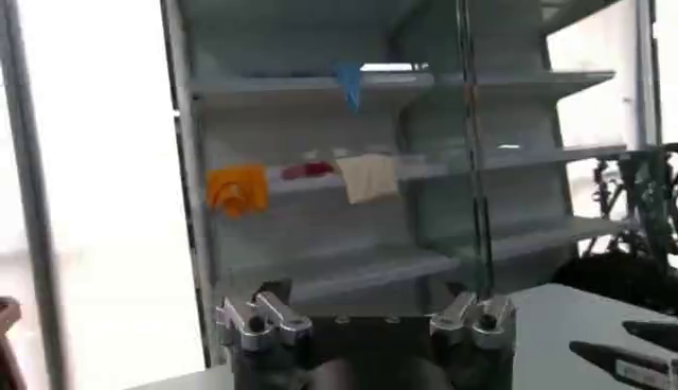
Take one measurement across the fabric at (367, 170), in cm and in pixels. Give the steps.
True span ~ 15.5 cm
Edges: (364, 155), (373, 198)
Span in the image = sqrt((373 - 364)**2 + (198 - 155)**2) = 44 px
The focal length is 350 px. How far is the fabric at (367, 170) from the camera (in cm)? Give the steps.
Depth = focal length * true span / span in the image = 350 * 15.5 / 44 = 123.3 cm
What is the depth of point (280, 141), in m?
1.526
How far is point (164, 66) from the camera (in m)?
1.543
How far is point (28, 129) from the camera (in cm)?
144.6
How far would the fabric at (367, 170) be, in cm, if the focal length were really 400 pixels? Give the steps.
Depth = focal length * true span / span in the image = 400 * 15.5 / 44 = 140.9 cm
